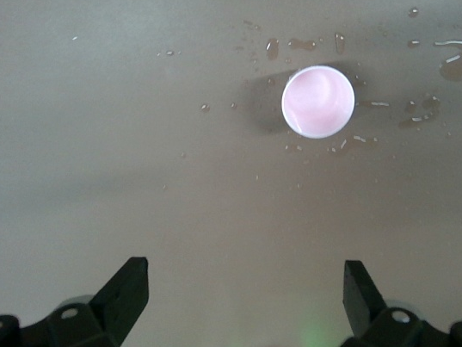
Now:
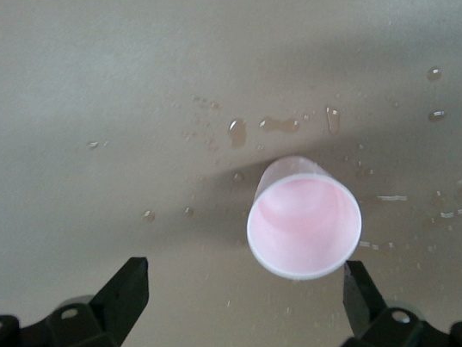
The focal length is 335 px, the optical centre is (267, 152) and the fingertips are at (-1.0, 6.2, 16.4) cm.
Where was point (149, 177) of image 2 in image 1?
[207, 79]
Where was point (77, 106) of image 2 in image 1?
[162, 23]
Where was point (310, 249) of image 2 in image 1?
[319, 125]
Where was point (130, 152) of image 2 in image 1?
[196, 60]
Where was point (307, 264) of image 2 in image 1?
[317, 131]
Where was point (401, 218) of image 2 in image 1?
[383, 119]
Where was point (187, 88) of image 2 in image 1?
[239, 13]
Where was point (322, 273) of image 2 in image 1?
[327, 135]
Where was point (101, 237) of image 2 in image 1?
[170, 122]
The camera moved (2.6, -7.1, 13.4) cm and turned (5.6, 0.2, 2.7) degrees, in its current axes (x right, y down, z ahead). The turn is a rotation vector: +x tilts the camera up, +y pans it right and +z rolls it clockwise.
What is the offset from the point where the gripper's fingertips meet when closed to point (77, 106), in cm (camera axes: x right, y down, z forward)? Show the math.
Same point in image 1: (162, 23)
Lens distortion: small
With the camera's turn undone = (162, 23) rotated by (-5.6, -0.2, -2.7) degrees = (159, 64)
Shift in x = 159 - 77 = 82 px
Pixels from centre = 159 - 267 = -108 px
Depth = (focal length × move right - pixels from centre × move ahead) / shift = (335 × 2.6 - (-108) × 13.4) / 82 = (871 - (-1447.2)) / 82 = 2318.2 / 82 = 28.3 cm
Right of the camera ≈ -16.2 cm
Down from the camera ≈ -4.0 cm
Offset = (right, down, depth) - fingertips = (-16.2, -4.0, 28.3) - (-1.0, 6.2, 16.4) = (-15.2, -10.2, 11.9) cm
Between the fingers? no
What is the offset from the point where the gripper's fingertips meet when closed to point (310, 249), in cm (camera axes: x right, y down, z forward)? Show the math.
Same point in image 1: (319, 125)
Lens distortion: small
With the camera's turn undone = (319, 125) rotated by (-5.6, -0.2, -2.7) degrees = (317, 155)
Shift in y = 155 - 249 = -94 px
Pixels from centre = 155 - 152 = 3 px
Depth = (focal length × move down - pixels from centre × move ahead) / shift = (335 × (-7.1) - 3 × 13.4) / (-94) = (-2378.5 - 40.2) / (-94) = -2418.7 / (-94) = 25.7 cm
Right of the camera = (x - centre x) × depth / focal length = (310 - 267) × 25.7 / 335 = 3.3 cm
Down from the camera = (y - centre y) × depth / focal length = (249 - 152) × 25.7 / 335 = 7.4 cm
Offset = (right, down, depth) - fingertips = (3.3, 7.4, 25.7) - (-1.0, 6.2, 16.4) = (4.3, 1.2, 9.3) cm
Between the fingers? no
